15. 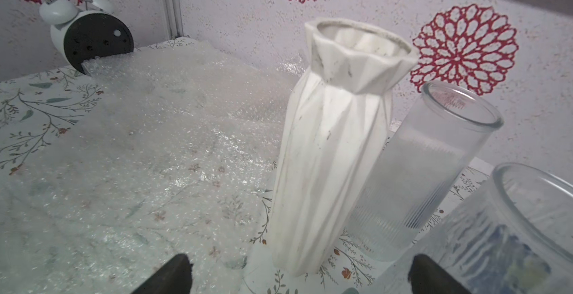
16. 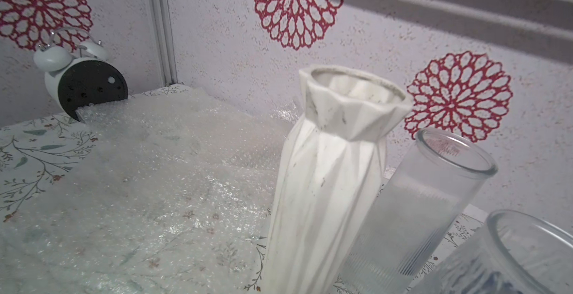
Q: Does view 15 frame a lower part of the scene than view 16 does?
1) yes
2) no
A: 1) yes
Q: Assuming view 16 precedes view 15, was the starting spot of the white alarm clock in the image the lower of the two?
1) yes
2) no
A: 1) yes
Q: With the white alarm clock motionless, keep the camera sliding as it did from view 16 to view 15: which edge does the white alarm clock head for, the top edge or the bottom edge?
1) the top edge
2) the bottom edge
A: 1) the top edge
